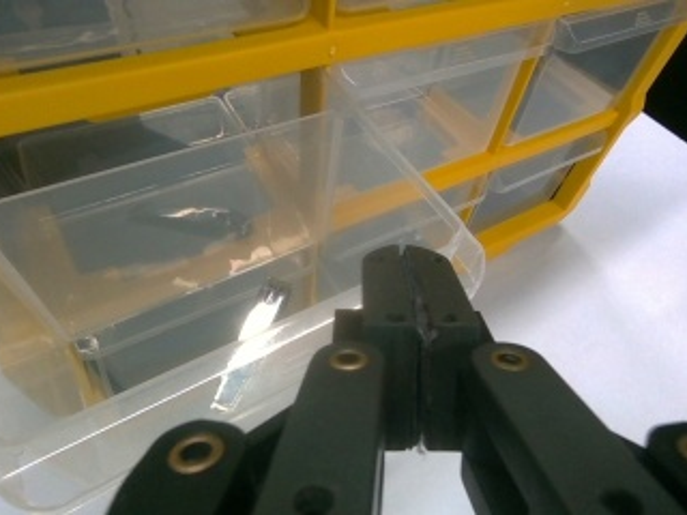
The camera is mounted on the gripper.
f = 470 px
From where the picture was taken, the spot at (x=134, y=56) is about 13.4 centimetres away.
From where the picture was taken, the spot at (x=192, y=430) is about 6.3 centimetres away.
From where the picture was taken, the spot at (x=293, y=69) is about 15.6 centimetres away.
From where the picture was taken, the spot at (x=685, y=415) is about 31.5 centimetres away.
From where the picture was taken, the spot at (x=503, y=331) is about 34.1 centimetres away.
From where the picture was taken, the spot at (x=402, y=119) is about 21.3 centimetres away.
